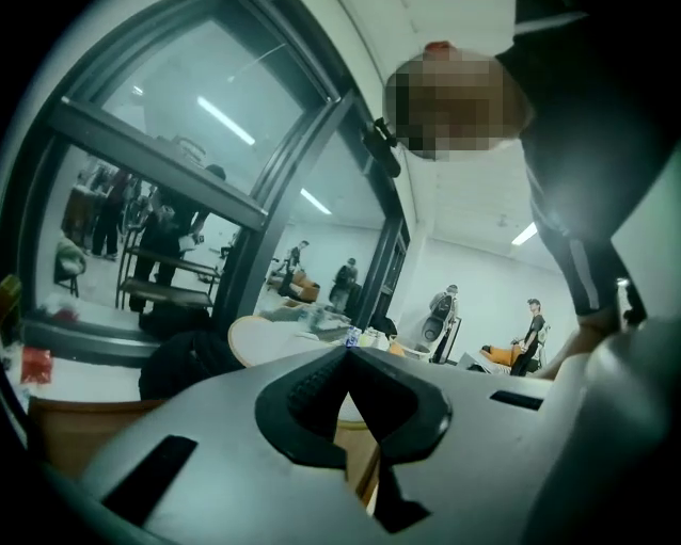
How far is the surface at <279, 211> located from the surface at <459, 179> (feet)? roughly 8.5 feet
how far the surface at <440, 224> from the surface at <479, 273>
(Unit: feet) I'd say 4.7 feet.
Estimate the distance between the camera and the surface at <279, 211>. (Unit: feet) Around 2.0 feet.
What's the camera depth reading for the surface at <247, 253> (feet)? It's about 2.0 feet away.
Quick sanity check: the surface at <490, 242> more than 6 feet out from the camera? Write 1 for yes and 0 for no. 1
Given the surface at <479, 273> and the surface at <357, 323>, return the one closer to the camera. The surface at <357, 323> is in front.
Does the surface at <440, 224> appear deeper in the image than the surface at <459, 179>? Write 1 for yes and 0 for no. 1
